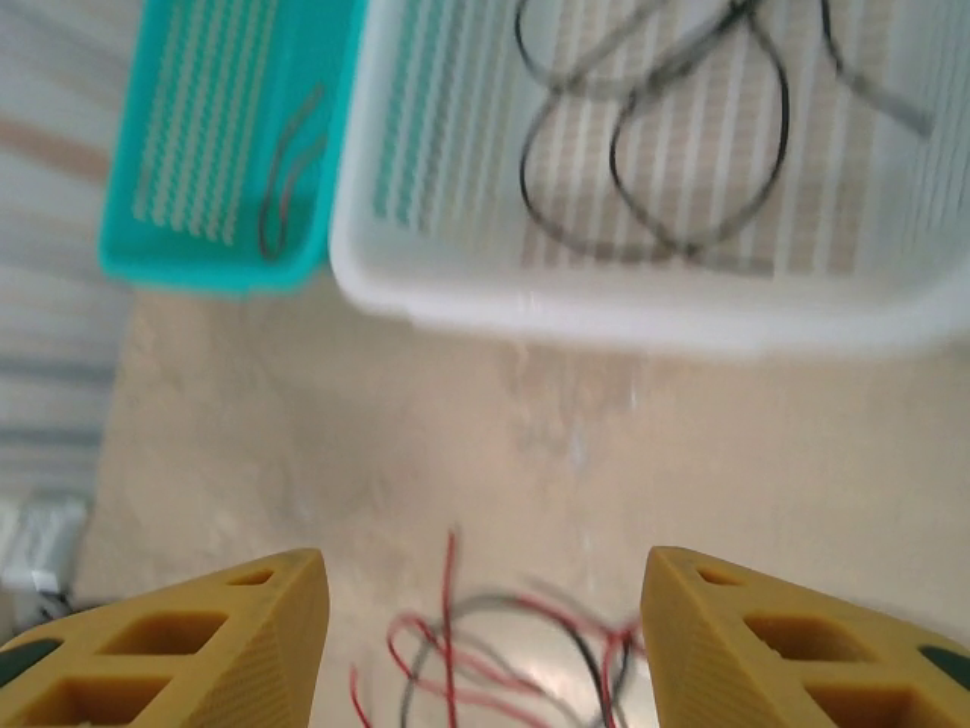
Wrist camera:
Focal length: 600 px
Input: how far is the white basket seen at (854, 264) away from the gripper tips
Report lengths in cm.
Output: 23.6 centimeters.
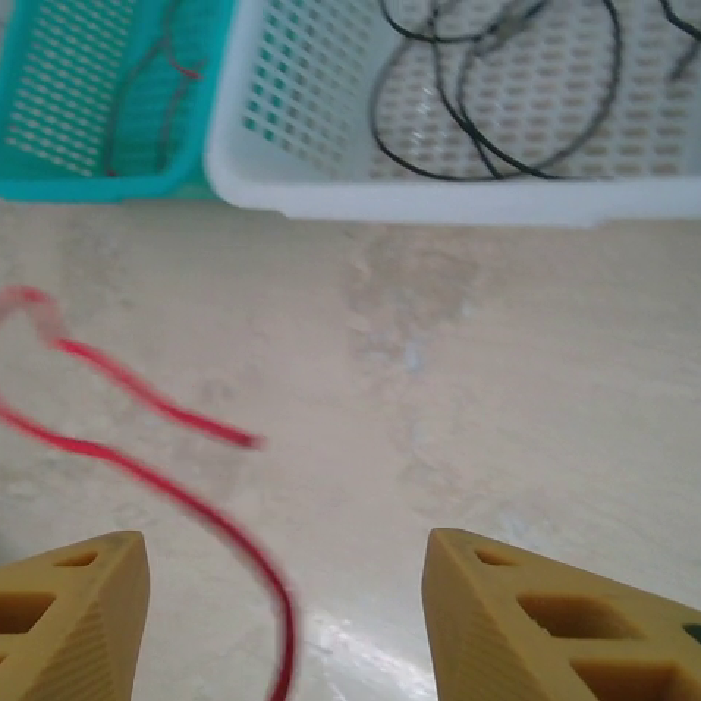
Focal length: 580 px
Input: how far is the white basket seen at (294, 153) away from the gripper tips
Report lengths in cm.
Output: 29.7 centimeters.
